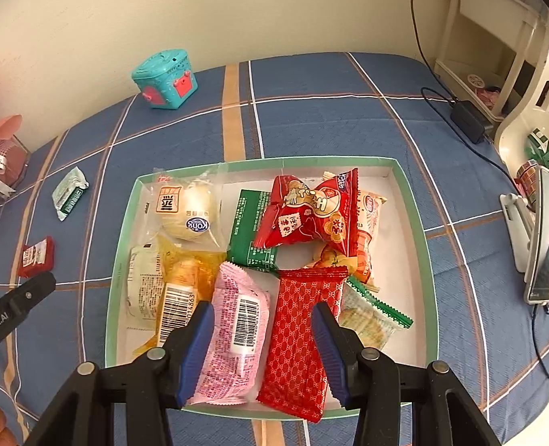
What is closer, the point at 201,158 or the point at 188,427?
the point at 188,427

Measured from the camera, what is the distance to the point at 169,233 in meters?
0.207

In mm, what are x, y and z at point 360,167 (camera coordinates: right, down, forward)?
(91, -60, 248)

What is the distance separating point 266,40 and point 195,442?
0.612 meters

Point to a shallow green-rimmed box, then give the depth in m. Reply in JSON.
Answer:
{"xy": [422, 240], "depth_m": 0.196}

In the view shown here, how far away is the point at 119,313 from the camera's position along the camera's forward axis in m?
0.197

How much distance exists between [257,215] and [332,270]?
0.084 m

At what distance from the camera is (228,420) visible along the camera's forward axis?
162mm

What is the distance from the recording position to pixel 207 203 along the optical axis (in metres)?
0.208

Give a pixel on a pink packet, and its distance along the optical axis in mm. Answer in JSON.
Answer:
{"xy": [232, 344], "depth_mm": 147}

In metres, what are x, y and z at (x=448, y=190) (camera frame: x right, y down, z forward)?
(0.213, -0.043, 0.247)

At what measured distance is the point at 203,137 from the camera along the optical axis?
30.4 centimetres

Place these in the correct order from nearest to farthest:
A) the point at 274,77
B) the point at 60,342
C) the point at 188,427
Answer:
1. the point at 188,427
2. the point at 60,342
3. the point at 274,77

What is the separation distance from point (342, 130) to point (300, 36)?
0.901 ft

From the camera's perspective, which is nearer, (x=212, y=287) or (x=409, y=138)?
(x=212, y=287)

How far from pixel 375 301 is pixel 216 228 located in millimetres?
146

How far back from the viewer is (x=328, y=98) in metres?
0.324

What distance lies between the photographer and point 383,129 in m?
0.293

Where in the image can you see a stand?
(515, 234)

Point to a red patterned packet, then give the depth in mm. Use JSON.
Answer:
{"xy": [299, 340], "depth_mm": 161}

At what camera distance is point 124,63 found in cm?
36.3
